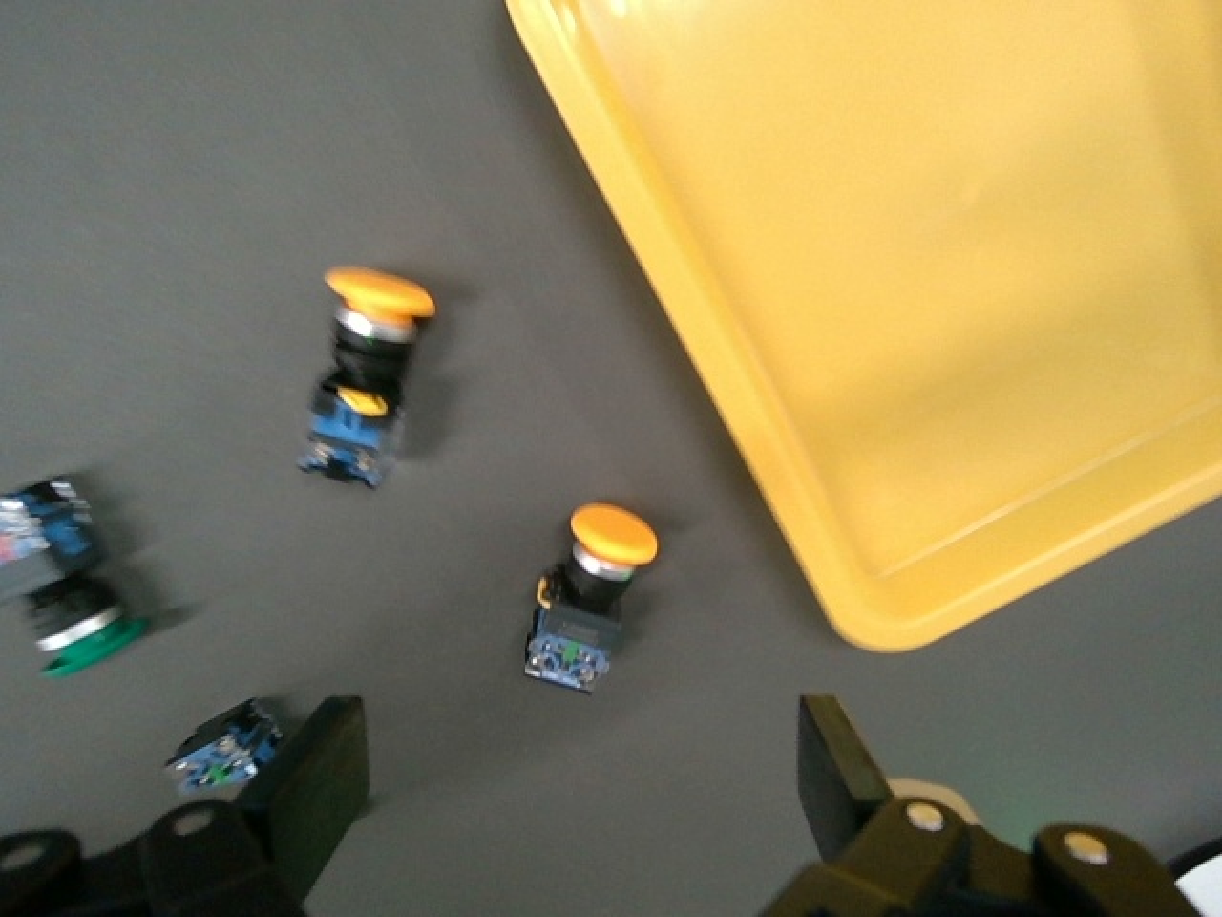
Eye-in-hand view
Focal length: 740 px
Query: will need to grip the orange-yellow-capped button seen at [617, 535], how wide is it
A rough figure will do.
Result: 39 mm.
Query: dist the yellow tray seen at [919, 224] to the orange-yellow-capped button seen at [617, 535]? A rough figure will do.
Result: 179 mm.
